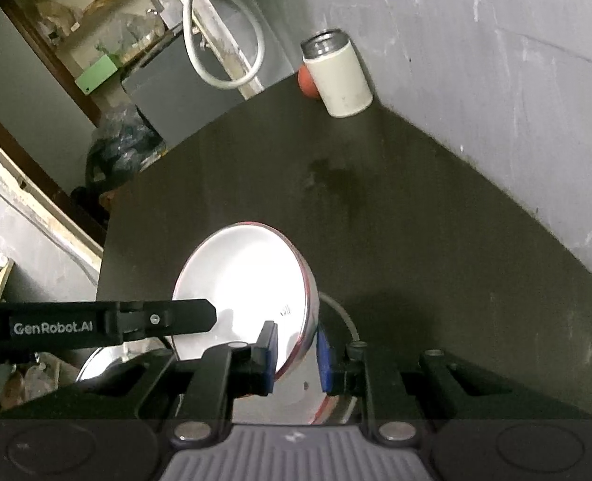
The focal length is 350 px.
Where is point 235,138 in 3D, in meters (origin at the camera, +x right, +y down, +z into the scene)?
(-0.101, -0.168, 0.554)

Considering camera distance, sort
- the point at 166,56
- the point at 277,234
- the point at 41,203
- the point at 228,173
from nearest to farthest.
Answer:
the point at 277,234
the point at 228,173
the point at 41,203
the point at 166,56

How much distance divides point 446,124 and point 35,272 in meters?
1.255

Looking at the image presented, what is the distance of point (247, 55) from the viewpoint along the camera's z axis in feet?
2.663

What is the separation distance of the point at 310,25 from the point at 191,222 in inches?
14.47

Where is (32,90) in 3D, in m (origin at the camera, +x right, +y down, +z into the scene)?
(-1.570, -0.892, 1.486)

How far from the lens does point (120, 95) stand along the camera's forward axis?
1.797 meters

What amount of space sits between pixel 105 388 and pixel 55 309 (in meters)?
0.058

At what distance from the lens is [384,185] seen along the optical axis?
1.084ft

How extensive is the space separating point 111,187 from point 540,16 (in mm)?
1973

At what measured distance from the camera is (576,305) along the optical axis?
176mm

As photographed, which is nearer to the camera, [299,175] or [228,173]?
[299,175]

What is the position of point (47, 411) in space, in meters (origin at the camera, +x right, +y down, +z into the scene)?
(-0.050, 0.034, 0.051)

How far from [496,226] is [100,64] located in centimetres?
207.8

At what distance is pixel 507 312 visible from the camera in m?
0.201

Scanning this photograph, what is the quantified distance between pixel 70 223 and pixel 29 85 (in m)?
1.306

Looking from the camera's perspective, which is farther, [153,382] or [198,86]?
[198,86]

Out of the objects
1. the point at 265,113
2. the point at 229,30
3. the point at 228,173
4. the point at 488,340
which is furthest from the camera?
the point at 229,30

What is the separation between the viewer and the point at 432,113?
32.1cm

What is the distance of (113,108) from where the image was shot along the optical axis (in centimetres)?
178.2

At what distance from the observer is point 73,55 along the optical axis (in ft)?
5.217

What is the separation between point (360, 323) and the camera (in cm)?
25.1

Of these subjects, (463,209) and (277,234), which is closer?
(277,234)
